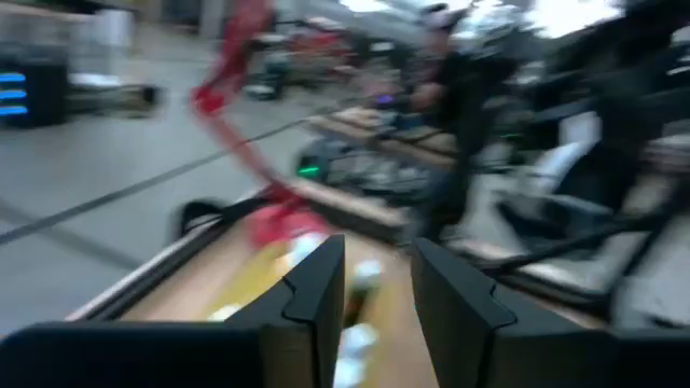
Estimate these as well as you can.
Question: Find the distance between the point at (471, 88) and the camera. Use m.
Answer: Approx. 0.634 meters

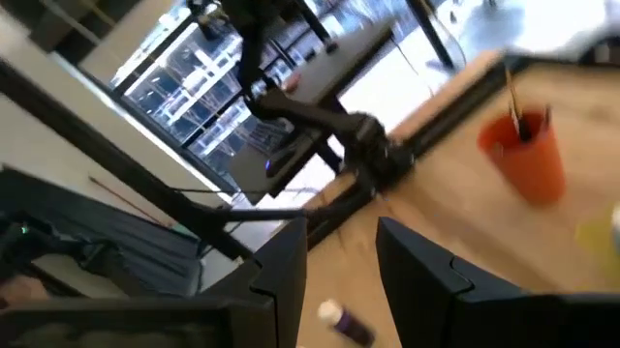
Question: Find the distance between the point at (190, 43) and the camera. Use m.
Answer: Approx. 3.236 meters

